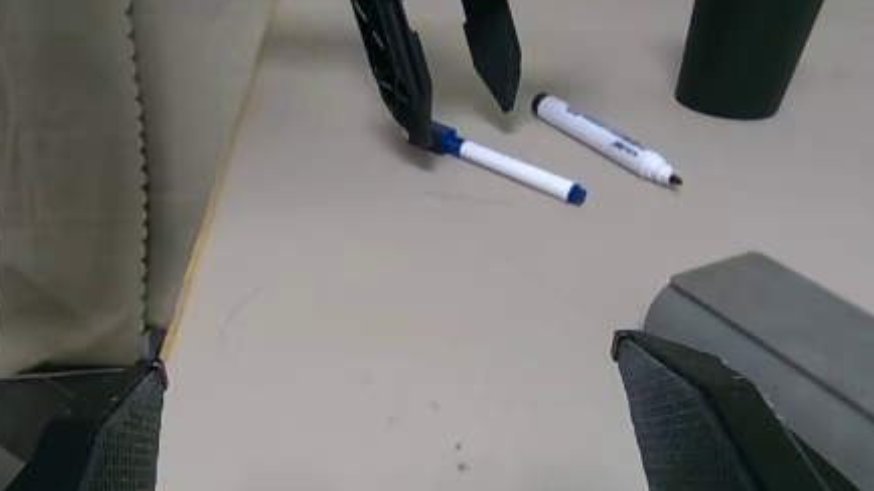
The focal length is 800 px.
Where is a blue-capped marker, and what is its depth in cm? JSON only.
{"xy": [450, 143], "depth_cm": 38.9}
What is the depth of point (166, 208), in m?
1.143
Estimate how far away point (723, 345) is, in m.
0.245
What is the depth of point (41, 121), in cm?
103.1
